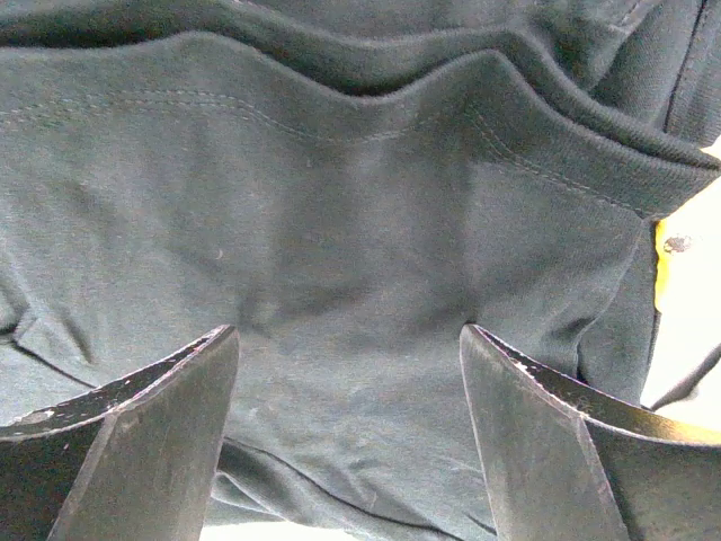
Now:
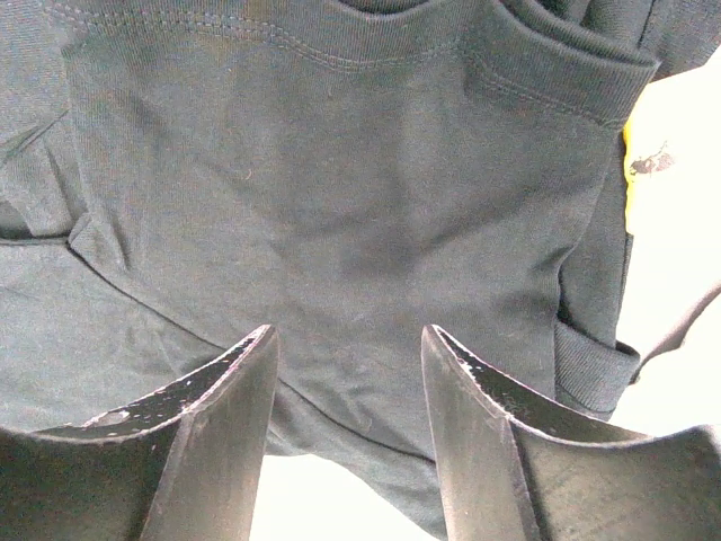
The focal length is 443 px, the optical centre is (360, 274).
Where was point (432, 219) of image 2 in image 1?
[435, 293]
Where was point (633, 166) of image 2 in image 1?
[668, 243]
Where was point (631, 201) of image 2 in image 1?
[663, 278]
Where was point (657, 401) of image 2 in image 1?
hidden
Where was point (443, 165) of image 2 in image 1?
[446, 237]
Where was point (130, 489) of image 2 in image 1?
on the gripper
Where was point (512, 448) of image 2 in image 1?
on the gripper
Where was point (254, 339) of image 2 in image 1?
on the gripper
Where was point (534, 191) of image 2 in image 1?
[552, 263]
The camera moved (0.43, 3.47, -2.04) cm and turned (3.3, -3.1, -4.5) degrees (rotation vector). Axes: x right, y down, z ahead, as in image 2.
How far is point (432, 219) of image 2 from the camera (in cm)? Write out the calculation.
Match in image 1: (435, 293)
Lens distortion: small
With the camera's turn undone = (435, 293) rotated by (-3.3, 3.1, 4.5) degrees = (458, 326)
Parallax in y = 326 - 219 = 107 px
Pixels from centre = 326 - 274 = 52 px
Depth = (focal length * move down - pixels from centre * move ahead) / parallax = (443 * 3.47 - 52 * (-2.04)) / 107 = (1537.21 - (-106.08)) / 107 = 1643.29 / 107 = 15.4 cm
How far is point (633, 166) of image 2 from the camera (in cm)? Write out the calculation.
Match in image 1: (668, 243)
Lens distortion: small
With the camera's turn undone = (668, 243) rotated by (-3.3, 3.1, 4.5) degrees = (705, 294)
Parallax in y = 294 - 166 = 128 px
Pixels from centre = 294 - 274 = 20 px
Depth = (focal length * move down - pixels from centre * move ahead) / parallax = (443 * 3.47 - 20 * (-2.04)) / 128 = (1537.21 - (-40.8)) / 128 = 1578.01 / 128 = 12.3 cm
